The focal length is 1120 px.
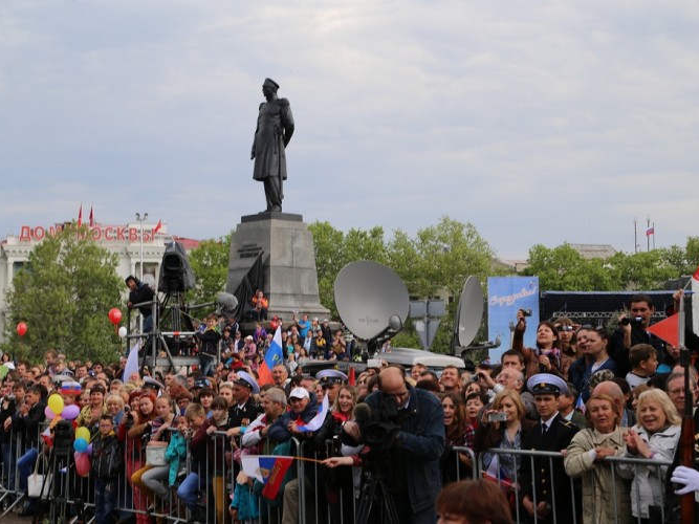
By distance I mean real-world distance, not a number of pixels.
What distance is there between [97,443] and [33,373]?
6573 millimetres

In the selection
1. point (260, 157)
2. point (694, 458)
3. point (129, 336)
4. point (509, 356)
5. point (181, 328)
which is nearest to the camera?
point (694, 458)

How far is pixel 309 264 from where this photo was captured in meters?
27.9

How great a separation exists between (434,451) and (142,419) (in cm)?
495

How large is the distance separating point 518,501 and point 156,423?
190 inches

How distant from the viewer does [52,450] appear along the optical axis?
12.5m

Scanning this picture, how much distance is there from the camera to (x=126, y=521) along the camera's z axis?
11.6 m

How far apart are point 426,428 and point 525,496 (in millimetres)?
781

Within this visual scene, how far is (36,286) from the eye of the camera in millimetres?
76067

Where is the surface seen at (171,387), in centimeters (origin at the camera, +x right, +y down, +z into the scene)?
(-193, 135, 1217)

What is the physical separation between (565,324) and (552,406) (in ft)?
19.0

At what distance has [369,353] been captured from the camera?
55.9 ft

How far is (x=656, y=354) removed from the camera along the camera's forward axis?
923cm

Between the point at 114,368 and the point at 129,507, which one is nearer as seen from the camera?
the point at 129,507

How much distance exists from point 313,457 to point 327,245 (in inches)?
2720

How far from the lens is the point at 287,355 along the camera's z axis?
75.0ft

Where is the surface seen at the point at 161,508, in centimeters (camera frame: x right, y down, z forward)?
(-185, 243, 1111)

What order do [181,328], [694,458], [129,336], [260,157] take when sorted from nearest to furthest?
[694,458] < [129,336] < [181,328] < [260,157]

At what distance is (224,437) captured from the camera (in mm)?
9999

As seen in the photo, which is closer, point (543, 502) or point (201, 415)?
point (543, 502)

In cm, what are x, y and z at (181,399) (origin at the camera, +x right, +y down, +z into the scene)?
(-170, 140, 1145)

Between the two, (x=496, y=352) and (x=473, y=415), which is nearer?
(x=473, y=415)

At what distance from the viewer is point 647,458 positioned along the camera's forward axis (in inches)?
254
